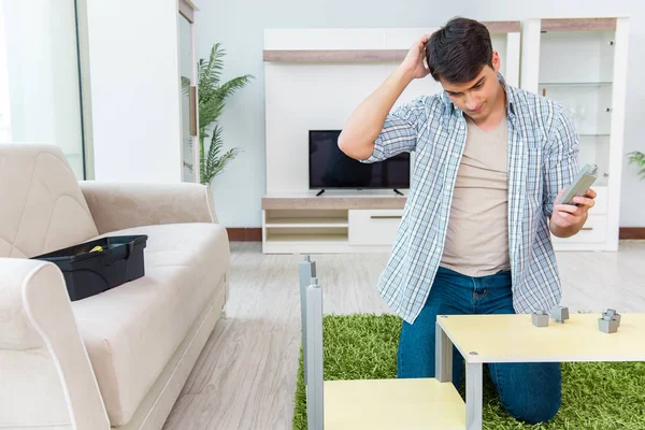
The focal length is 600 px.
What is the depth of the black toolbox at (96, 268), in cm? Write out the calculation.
Opposite edges: (31, 258), (147, 235)
Physical size ≈ 30.3 cm
Apparent size = √((147 - 31)² + (258 - 235)²) = 118 px
Depth = focal length × physical size / apparent size = 600 × 30.3 / 118 = 154.1 cm
